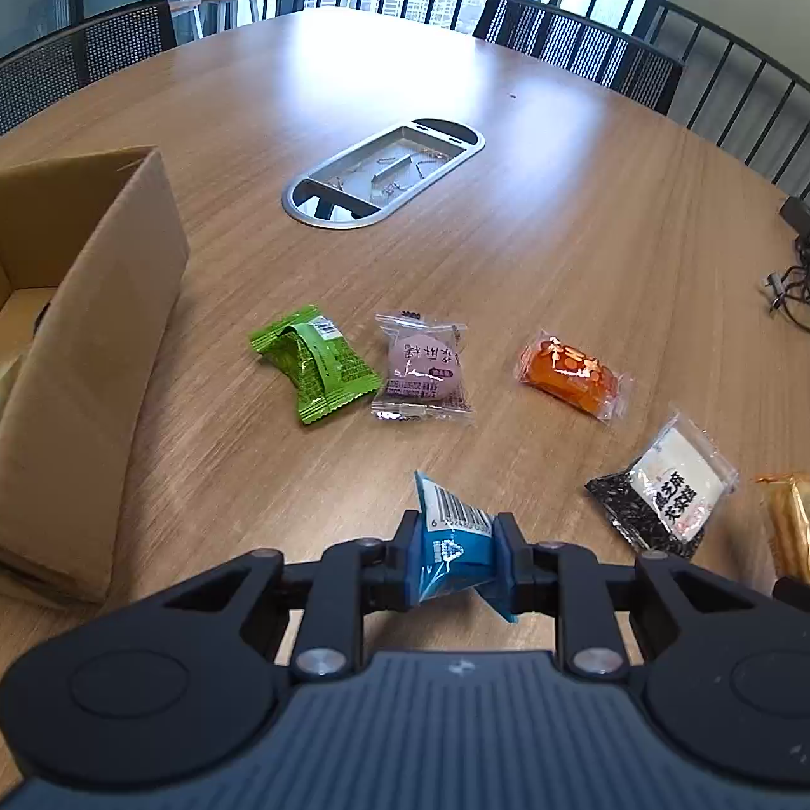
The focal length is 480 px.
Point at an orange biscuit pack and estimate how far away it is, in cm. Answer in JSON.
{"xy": [551, 365], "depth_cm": 26.4}
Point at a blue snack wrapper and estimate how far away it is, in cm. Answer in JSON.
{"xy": [452, 554], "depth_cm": 13.3}
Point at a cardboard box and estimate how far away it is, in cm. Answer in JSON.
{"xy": [89, 267], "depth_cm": 13.4}
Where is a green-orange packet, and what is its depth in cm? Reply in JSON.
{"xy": [304, 345], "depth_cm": 22.6}
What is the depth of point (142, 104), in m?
0.394
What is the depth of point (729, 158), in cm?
67.0
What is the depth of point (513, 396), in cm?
27.0
